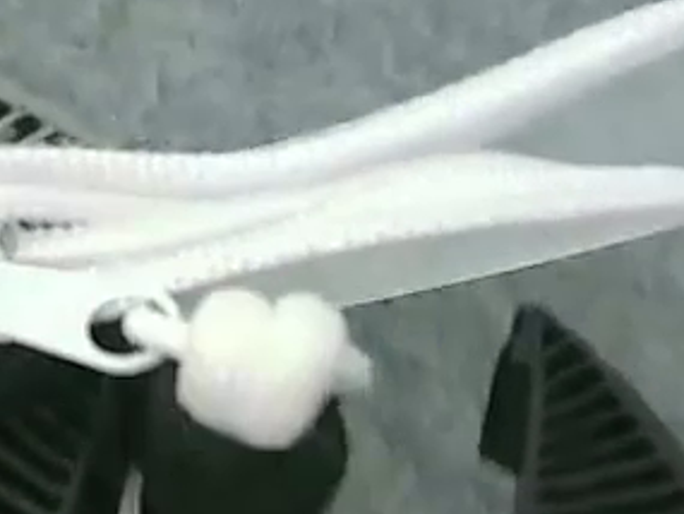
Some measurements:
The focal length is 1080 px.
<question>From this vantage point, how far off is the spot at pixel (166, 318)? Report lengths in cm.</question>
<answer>Estimated at 11.5 cm.</answer>
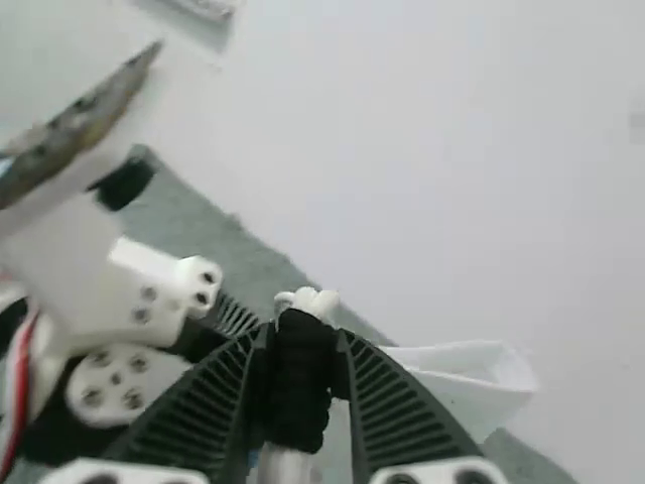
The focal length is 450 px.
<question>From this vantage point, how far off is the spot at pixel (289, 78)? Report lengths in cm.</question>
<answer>Estimated at 62.5 cm.</answer>
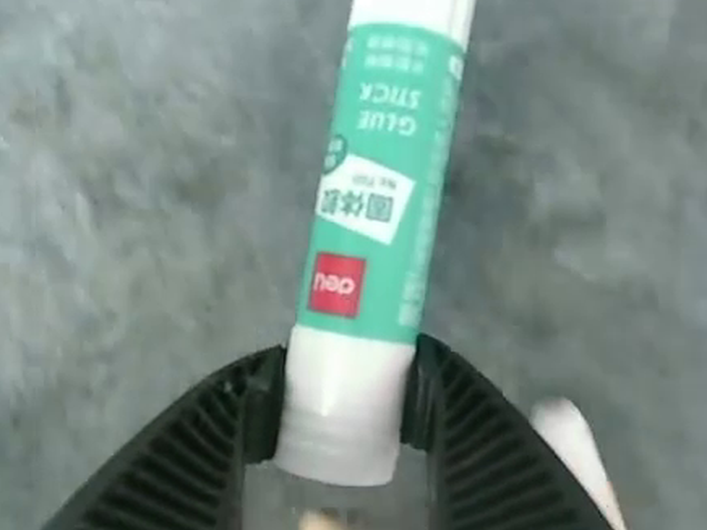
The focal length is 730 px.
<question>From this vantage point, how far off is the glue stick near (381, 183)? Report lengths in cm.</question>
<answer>Estimated at 11.9 cm.</answer>
